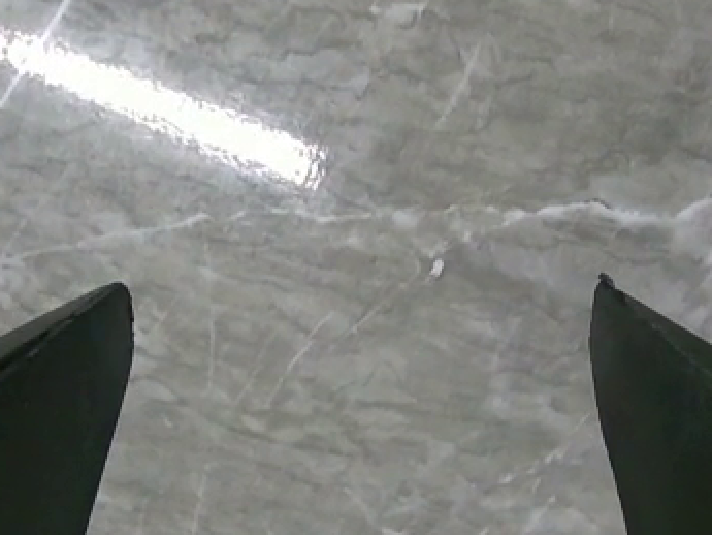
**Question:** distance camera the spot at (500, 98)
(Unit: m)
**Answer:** around 0.246 meters

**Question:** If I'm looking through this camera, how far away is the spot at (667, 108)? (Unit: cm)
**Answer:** around 23.3 centimeters

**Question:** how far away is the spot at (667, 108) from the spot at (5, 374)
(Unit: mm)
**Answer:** around 197 millimeters

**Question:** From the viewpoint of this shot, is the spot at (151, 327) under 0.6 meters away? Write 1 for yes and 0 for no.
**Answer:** 1

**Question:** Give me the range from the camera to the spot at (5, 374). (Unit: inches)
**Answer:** around 4.1 inches

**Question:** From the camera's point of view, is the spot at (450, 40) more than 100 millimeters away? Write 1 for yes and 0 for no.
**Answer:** 1

